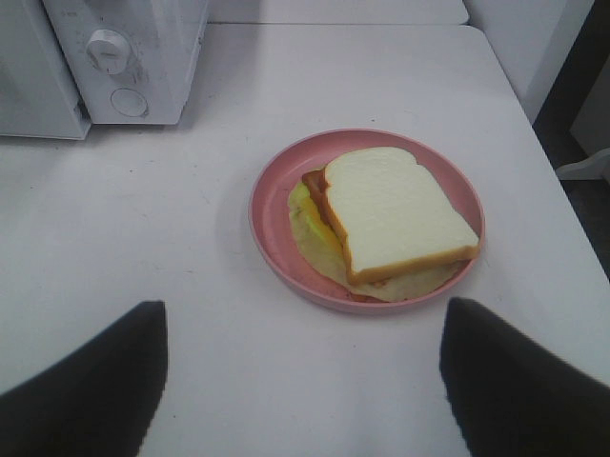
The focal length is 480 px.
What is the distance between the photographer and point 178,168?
1.647 feet

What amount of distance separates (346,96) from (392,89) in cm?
6.0

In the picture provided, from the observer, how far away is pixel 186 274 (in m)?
0.417

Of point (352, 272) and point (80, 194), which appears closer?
point (352, 272)

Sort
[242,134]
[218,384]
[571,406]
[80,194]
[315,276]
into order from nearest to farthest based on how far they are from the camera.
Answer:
[571,406]
[218,384]
[315,276]
[80,194]
[242,134]

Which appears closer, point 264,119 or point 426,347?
point 426,347

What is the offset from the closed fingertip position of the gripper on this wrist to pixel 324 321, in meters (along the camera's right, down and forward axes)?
(0.016, 0.059, 0.268)

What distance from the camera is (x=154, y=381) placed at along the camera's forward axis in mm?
109

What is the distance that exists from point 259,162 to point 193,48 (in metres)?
0.185

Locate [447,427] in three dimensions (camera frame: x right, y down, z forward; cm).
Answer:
(10.0, 15.2, 33.6)

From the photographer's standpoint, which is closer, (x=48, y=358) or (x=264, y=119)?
(x=48, y=358)

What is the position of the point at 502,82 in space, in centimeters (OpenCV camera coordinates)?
(25.4, -16.4, 61.4)

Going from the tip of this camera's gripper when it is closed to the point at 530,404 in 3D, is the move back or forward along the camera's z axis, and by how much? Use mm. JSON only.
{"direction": "back", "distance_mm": 39}

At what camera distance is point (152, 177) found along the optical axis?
1.616 feet

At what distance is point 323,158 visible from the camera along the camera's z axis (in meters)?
0.490

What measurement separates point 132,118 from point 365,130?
0.248 meters

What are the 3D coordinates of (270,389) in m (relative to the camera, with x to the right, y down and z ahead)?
(-0.025, 0.132, 0.352)

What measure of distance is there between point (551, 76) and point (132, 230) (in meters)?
0.498

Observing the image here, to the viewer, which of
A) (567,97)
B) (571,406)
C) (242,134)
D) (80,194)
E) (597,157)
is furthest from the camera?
(567,97)

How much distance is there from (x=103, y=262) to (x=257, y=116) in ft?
0.791

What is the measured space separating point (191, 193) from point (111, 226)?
0.263ft

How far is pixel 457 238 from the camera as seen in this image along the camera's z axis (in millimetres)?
381

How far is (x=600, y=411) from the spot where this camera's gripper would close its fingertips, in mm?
66

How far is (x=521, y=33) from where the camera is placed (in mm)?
588

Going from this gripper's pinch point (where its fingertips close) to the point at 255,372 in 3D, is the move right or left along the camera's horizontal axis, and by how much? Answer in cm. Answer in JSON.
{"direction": "left", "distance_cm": 3.7}

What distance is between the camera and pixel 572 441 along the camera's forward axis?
6.9 centimetres

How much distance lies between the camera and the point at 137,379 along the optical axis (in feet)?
0.325
